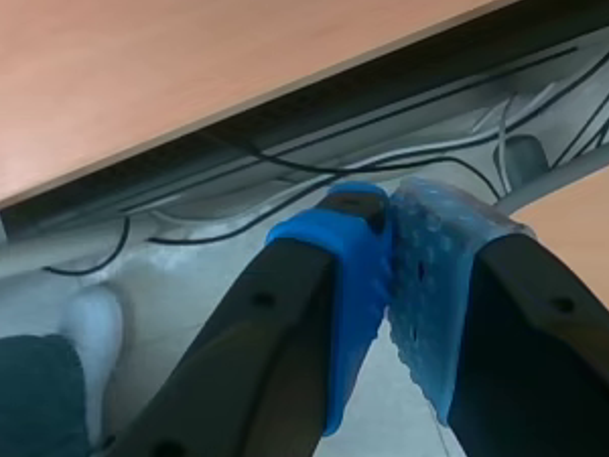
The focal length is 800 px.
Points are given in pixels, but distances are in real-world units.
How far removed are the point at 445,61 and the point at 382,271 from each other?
16.10 inches

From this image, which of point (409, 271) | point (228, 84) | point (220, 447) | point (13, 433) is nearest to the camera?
point (220, 447)

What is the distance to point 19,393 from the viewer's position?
97.1cm

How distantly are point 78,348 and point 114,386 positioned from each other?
0.110 meters

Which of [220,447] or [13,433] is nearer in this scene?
[220,447]

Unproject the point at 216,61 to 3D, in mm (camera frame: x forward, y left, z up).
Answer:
(385, 43, 81)

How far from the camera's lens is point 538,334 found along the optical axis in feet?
0.291

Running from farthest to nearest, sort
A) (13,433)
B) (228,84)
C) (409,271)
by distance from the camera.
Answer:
(13,433) → (228,84) → (409,271)

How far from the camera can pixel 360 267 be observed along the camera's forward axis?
11.5 cm

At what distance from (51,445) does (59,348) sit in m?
0.136

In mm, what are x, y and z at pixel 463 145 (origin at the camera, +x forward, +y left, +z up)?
(1019, -204, 107)

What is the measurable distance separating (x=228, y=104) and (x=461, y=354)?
0.292 m

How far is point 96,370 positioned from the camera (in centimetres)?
114.7

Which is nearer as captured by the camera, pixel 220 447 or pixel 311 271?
pixel 220 447

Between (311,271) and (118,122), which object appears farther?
(118,122)

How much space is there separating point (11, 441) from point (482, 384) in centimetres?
94.3

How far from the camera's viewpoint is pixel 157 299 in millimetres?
1189

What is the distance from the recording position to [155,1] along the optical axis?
0.389 m

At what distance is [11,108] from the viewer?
0.413 m

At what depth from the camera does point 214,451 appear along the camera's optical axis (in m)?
0.070

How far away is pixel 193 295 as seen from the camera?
46.17 inches

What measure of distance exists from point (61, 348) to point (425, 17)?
0.864 m

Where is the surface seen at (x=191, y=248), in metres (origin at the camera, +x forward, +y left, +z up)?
(1.162, 0.163, -0.028)
